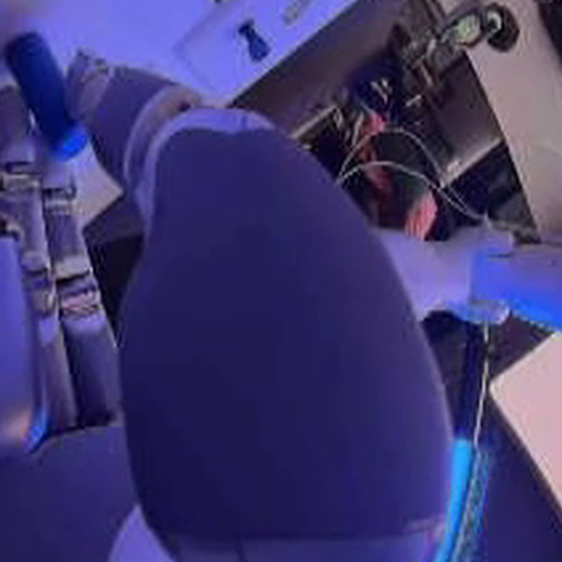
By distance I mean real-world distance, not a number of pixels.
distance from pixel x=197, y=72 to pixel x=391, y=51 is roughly 539 millimeters
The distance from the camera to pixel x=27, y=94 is 91 millimeters.
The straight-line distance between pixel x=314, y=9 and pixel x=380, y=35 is 335 millimeters.
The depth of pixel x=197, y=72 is 222 millimeters.
